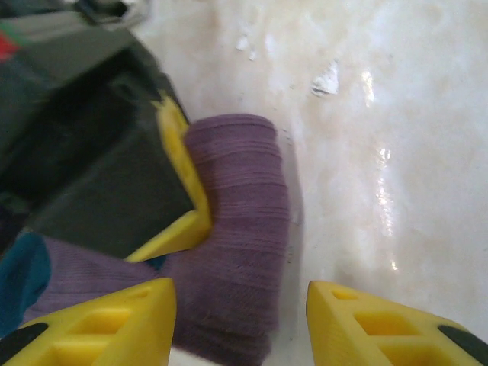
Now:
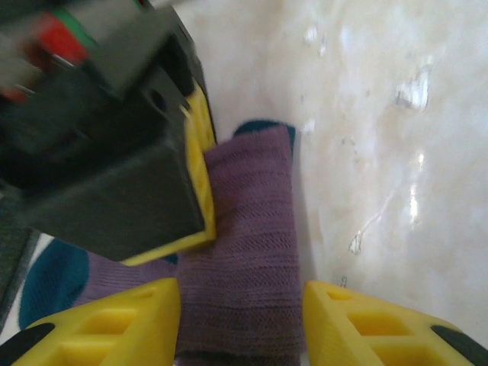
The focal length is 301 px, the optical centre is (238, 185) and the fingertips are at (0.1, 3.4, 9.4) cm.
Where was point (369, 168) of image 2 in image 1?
[300, 150]
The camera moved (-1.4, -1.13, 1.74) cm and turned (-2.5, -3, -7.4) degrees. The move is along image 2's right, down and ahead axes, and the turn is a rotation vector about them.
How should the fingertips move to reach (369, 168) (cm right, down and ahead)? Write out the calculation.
In image 1: (300, 150)
Lens distortion: small
Corrected for the turn = (300, 150) rotated by (2.5, 3, 7.4) degrees = (322, 146)
Disparity in x = 322 - 369 = -47 px
Pixels from centre = 322 - 238 = 84 px
Depth = (focal length * move right - pixels from centre * move ahead) / disparity = (301 * (-1.4) - 84 * 1.74) / (-47) = (-421.4 - 146.16) / (-47) = -567.56 / (-47) = 12.1 cm
Right of the camera = (x - centre x) * depth / focal length = (369 - 238) * 12.1 / 301 = 5.3 cm
Down from the camera = (y - centre y) * depth / focal length = (168 - 185) * 12.1 / 301 = -0.7 cm
From the fingertips = (right, down, depth) - fingertips = (5.3, -0.7, 12.1) - (0.1, 3.4, 9.4) = (5.2, -4.1, 2.7) cm
Is that point where the fingertips would close? no
